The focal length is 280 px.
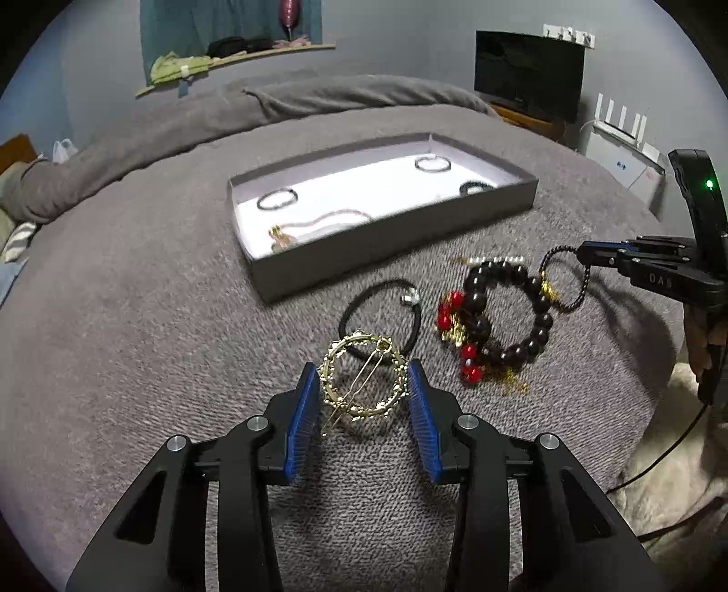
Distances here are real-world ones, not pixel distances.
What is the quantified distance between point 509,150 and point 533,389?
442mm

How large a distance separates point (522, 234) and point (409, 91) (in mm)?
755

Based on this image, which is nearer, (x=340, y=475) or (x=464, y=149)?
(x=340, y=475)

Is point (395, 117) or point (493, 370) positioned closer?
point (493, 370)

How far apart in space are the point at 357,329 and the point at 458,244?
0.365 ft

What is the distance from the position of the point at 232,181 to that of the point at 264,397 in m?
0.255

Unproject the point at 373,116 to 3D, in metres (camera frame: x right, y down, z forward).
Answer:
(0.025, -0.465, 0.599)

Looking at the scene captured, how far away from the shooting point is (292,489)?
0.111 m

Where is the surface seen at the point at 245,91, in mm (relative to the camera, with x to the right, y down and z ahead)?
(-360, -634, 617)

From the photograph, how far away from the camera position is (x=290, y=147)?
43.8cm

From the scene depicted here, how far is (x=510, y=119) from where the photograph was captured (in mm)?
1051

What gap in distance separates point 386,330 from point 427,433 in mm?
84

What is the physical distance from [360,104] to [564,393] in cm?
84.4

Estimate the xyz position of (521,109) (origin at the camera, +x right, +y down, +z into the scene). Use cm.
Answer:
(85.8, -104.3, 108.7)

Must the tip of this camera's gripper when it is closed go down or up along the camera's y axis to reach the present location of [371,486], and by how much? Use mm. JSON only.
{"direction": "down", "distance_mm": 56}

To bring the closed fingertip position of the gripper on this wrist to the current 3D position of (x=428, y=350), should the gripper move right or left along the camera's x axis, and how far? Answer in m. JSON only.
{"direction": "right", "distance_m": 0.036}

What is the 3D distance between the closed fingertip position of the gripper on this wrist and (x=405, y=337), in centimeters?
3.7

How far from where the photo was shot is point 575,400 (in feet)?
0.449

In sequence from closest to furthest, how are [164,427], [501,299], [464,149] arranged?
[164,427], [501,299], [464,149]

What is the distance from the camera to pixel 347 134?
47.9 cm

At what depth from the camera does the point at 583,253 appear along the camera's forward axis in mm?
191

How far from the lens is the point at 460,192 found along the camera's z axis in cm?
27.8

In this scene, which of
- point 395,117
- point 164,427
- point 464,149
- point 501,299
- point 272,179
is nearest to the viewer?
point 164,427

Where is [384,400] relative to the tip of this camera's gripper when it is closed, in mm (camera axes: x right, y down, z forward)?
(11, 16, 6)

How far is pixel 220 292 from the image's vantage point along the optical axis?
0.638ft

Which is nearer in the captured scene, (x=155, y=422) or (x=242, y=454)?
(x=242, y=454)

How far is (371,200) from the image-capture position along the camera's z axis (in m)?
0.273
